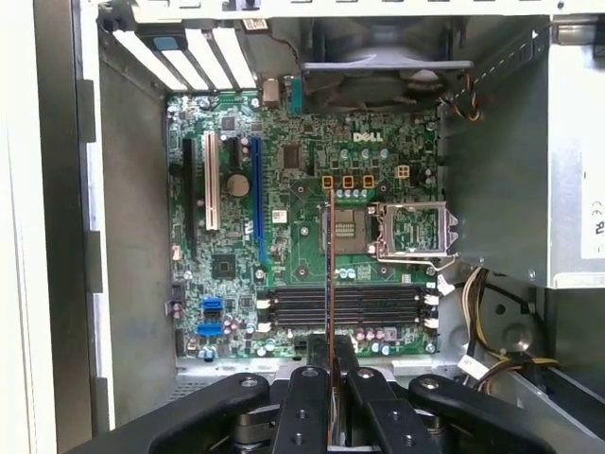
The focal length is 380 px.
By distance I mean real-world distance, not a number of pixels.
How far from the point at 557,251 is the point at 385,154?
165mm

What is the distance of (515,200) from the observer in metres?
0.229

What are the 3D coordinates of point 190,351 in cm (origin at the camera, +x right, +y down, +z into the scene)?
(-10.5, 11.2, 34.8)

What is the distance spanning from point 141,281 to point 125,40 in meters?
0.170

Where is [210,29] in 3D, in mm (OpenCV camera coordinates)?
(-55, -120, 222)

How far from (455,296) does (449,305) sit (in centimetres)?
1.1

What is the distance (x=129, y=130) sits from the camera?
0.901 ft

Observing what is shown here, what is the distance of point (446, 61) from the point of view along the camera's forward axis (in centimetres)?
19.9

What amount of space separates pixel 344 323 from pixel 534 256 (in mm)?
175

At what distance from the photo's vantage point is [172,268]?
13.54 inches

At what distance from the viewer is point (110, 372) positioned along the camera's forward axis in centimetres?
19.7

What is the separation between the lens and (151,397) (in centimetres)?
30.1

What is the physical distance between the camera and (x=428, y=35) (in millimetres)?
197

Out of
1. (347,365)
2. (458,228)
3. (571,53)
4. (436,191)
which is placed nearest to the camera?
(347,365)

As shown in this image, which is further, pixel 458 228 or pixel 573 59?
pixel 458 228

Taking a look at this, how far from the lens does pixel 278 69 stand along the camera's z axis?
0.288m

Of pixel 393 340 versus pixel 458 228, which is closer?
pixel 458 228

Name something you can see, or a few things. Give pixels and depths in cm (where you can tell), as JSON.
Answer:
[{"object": "ram", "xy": [330, 274]}, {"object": "green motherboard", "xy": [302, 237], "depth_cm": 34.3}, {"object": "square processor socket", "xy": [347, 232], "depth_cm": 34.1}]
